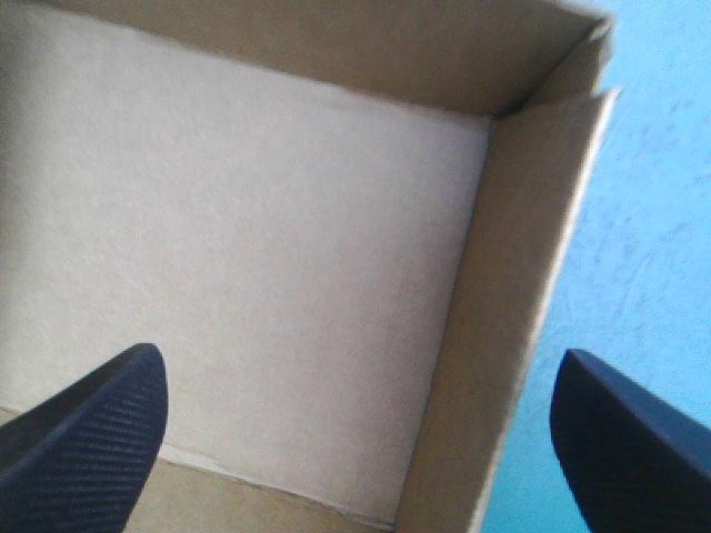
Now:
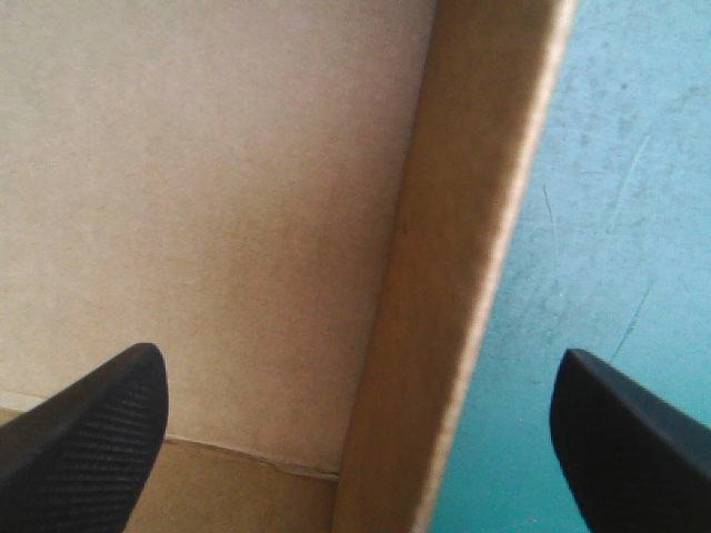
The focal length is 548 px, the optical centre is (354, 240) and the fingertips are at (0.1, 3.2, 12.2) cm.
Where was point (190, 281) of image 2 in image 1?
[286, 353]
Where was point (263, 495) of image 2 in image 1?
out of view
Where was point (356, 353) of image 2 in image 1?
[413, 420]
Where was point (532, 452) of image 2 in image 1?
[556, 515]
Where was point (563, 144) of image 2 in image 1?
[581, 262]
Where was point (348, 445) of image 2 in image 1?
[405, 498]
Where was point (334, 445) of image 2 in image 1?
[392, 499]
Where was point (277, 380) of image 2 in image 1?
[348, 439]
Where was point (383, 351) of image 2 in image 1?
[441, 414]
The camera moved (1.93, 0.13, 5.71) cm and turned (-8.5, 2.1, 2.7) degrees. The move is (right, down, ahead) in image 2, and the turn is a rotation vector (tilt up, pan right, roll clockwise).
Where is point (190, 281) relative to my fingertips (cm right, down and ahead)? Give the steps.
Same point in image 1: (286, 353)
Lens distortion: small
Without the rotation = (286, 353) rotated by (8.5, -2.1, -2.7) degrees = (270, 274)
Disparity in x = 270 - 190 = 80 px
Pixels from centre = 270 - 354 = -84 px
Depth = (focal length * move right - pixels from centre * move ahead) / disparity = (548 * 1.93 - (-84) * 5.71) / 80 = (1057.64 - (-479.64)) / 80 = 1537.28 / 80 = 19.2 cm
Right of the camera = (x - centre x) * depth / focal length = (190 - 354) * 19.2 / 548 = -5.7 cm
Down from the camera = (y - centre y) * depth / focal length = (281 - 240) * 19.2 / 548 = 1.4 cm
Offset = (right, down, depth) - fingertips = (-5.7, 1.4, 19.2) - (0.1, 3.2, 12.2) = (-5.8, -1.8, 7.0) cm
Between the fingers? no
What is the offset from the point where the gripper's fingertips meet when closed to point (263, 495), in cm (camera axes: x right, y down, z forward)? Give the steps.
Same point in image 1: out of view, so can't triangulate
Depth: about 19.2 cm
Right of the camera = (x - centre x) * depth / focal length = (263 - 354) * 19.2 / 548 = -3.2 cm
Down from the camera = (y - centre y) * depth / focal length = (495 - 240) * 19.2 / 548 = 8.9 cm
Offset = (right, down, depth) - fingertips = (-3.2, 8.9, 19.2) - (0.1, 3.2, 12.2) = (-3.3, 5.7, 7.0) cm
Between the fingers? no
